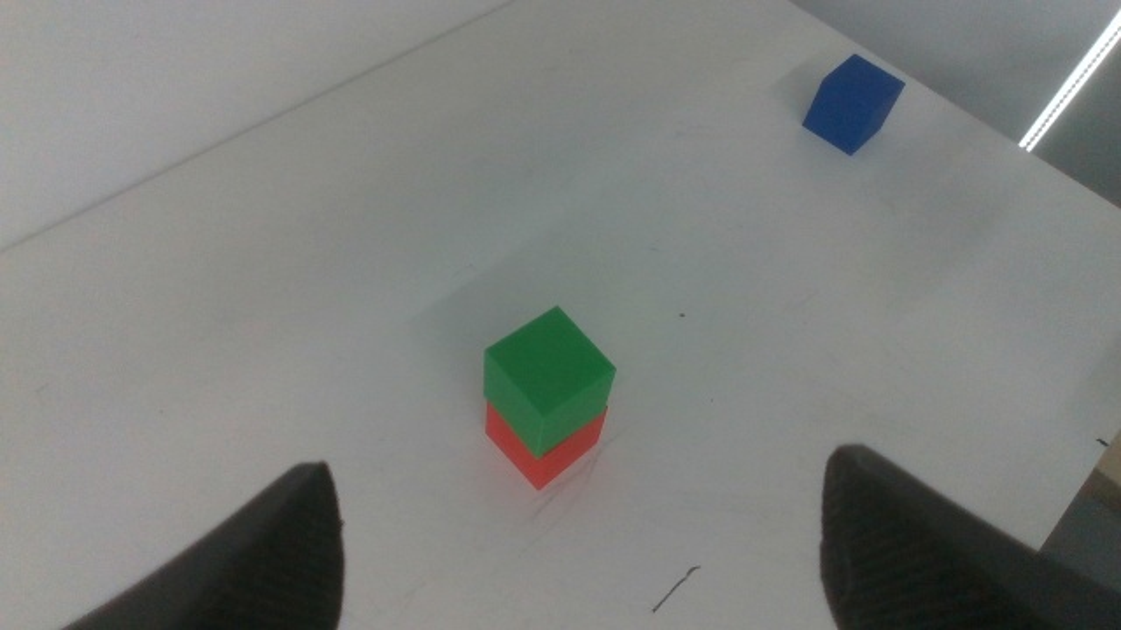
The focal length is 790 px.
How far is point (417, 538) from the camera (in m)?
0.463
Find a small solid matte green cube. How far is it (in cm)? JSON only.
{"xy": [547, 368], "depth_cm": 39.2}
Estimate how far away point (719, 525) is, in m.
0.475
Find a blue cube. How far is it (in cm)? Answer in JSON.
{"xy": [859, 93], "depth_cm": 64.1}
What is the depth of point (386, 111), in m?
0.675
